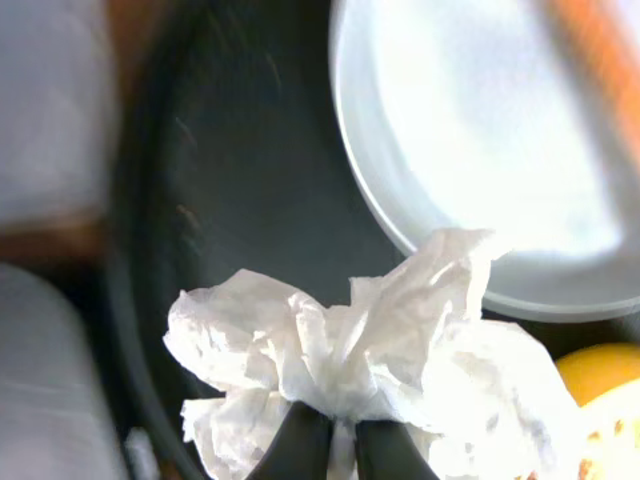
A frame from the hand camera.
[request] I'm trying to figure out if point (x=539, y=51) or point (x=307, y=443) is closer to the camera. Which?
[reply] Point (x=307, y=443).
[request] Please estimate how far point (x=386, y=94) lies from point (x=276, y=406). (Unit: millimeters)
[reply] 126 mm.
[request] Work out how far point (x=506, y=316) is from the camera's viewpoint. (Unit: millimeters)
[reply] 186 mm.
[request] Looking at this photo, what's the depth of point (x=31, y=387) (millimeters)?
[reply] 204 mm.
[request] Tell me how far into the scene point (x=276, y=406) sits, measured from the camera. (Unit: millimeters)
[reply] 91 mm.
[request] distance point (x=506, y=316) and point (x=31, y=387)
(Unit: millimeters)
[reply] 217 mm.
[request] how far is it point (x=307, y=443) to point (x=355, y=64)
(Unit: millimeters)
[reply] 136 mm.
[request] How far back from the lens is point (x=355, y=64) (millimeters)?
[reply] 160 mm.
